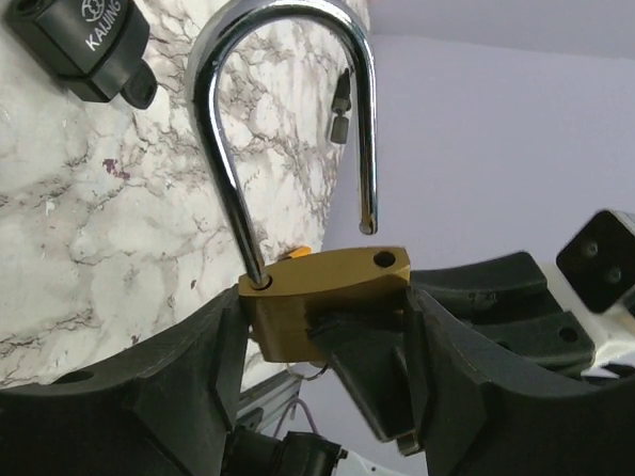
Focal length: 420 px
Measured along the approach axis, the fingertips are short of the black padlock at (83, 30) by 0.117 m.
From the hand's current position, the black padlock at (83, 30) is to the left.
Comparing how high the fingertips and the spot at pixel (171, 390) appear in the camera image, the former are higher.
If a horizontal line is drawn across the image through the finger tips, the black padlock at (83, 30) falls above it.
